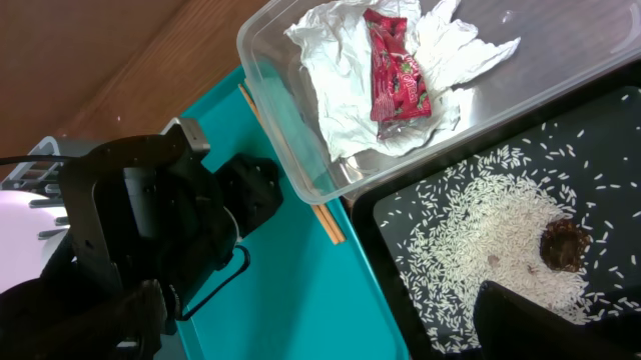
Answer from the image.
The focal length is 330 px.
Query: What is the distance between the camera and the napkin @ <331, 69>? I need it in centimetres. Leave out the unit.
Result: 35.2
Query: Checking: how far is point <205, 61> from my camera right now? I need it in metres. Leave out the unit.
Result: 0.461
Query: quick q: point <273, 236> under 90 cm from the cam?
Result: yes
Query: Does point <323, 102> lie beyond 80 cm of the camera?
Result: no
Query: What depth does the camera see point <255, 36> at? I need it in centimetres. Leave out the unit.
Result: 30.8
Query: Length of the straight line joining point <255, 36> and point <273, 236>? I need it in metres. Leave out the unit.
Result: 0.228
